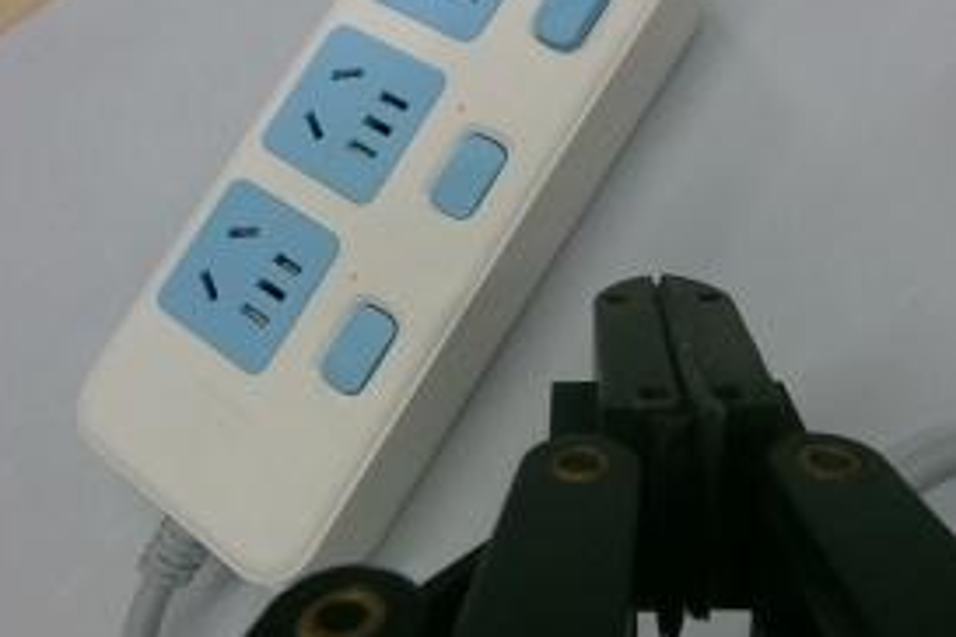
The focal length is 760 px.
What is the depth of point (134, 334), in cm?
16.6
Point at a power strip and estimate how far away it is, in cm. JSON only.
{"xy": [313, 330], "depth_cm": 15.7}
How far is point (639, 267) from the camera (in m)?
0.176
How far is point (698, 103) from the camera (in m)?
0.182
